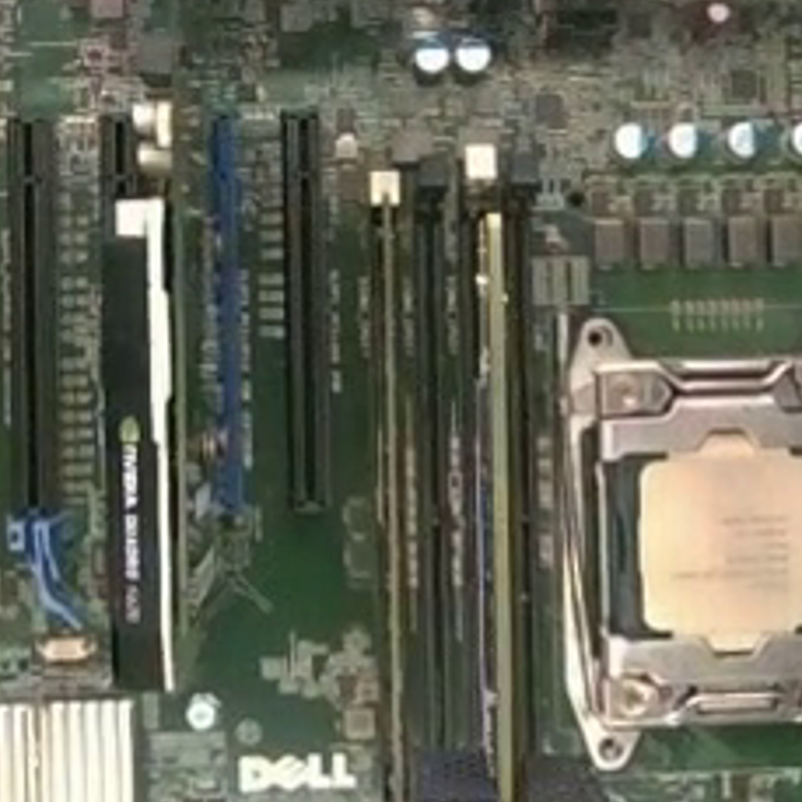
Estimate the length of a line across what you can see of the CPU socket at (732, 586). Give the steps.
Actual span ≈ 8.3 cm
Edges: (729, 360), (735, 724)
Apparent span = √((735 − 729)² + (724 − 360)²) = 364 px
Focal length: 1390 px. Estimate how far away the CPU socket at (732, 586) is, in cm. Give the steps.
Distance from the camera = focal length × actual span ÷ apparent span = 1390 × 8.3 ÷ 364 = 31.7 cm
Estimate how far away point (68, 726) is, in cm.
30.5
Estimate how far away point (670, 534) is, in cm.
31.3
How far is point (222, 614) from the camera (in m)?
0.316
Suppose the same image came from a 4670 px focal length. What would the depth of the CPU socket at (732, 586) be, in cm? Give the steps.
Distance from the camera = focal length × actual span ÷ apparent span = 4670 × 8.3 ÷ 364 = 106.5 cm
